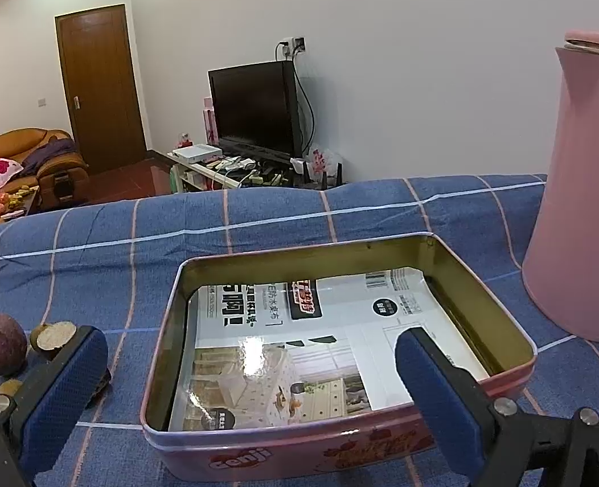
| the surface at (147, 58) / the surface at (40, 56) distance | 4.4 feet |
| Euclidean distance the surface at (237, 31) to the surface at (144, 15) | 6.8 feet |
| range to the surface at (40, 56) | 9.0 feet |
